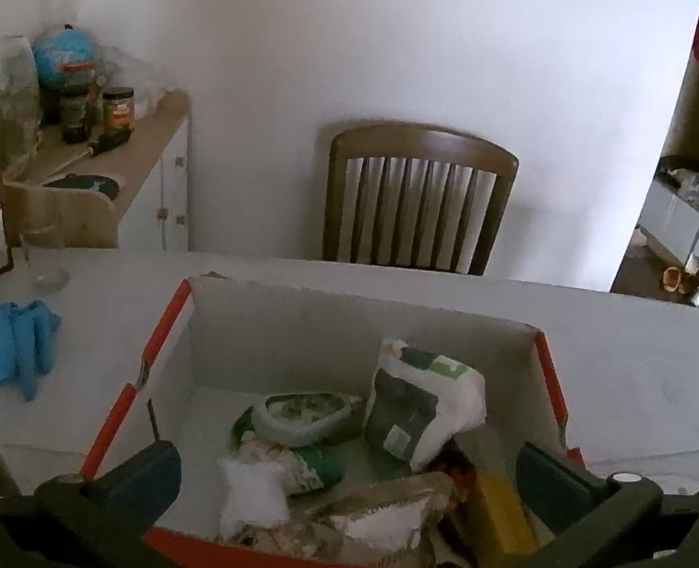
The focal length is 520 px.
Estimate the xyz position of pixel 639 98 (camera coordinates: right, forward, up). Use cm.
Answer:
(77.6, 118.7, 51.2)

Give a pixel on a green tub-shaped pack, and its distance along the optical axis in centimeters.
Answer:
(302,414), 35.2 centimeters

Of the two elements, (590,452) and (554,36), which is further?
(554,36)

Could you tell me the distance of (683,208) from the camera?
249.4 cm

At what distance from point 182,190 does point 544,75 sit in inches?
35.29

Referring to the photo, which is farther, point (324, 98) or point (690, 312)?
point (324, 98)

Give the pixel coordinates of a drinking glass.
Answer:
(43,254)

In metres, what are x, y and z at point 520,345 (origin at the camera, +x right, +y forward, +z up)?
(0.131, 0.384, -0.046)

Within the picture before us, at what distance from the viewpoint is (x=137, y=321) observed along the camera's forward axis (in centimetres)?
48.9

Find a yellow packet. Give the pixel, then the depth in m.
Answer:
[505,515], 0.311 m

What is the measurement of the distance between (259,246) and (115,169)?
0.59 metres

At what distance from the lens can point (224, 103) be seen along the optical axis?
1.11 m

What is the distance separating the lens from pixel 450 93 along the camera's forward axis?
1.16 meters

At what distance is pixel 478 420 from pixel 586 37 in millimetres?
1167

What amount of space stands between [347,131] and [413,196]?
246 mm

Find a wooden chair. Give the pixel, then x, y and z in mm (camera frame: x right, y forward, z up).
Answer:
[418,198], at (164, 1229, 204)

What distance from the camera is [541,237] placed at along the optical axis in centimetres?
139.8

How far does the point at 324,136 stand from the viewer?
118.5cm

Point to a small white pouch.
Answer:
[250,494]

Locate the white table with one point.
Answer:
(669, 358)

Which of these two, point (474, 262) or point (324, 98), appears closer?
point (324, 98)

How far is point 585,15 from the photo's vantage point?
106.1 cm

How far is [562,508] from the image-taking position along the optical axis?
10.3 centimetres
